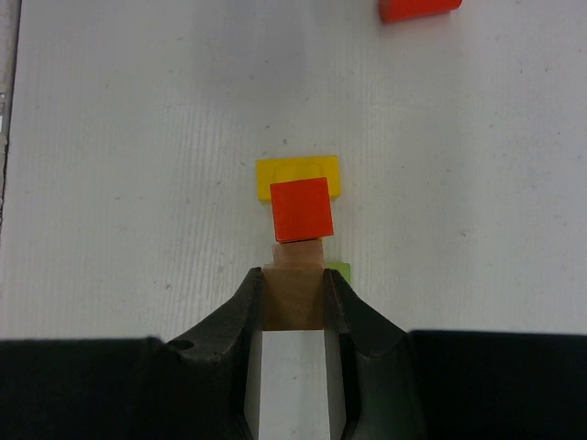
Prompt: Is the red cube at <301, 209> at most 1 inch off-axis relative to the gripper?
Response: Yes.

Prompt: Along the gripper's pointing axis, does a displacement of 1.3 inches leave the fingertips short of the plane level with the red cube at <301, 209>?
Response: No.

